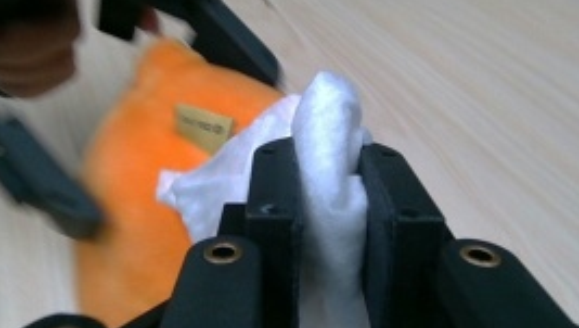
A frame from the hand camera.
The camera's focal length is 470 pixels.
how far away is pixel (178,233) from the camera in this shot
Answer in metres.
0.109 metres
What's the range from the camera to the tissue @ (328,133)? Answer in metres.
0.094 metres
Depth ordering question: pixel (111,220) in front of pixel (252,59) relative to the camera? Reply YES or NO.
YES
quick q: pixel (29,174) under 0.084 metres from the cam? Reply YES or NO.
NO
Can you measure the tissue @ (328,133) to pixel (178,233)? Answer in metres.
0.042 metres
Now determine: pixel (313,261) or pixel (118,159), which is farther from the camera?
Pixel (118,159)
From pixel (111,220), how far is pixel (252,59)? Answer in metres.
0.078 metres
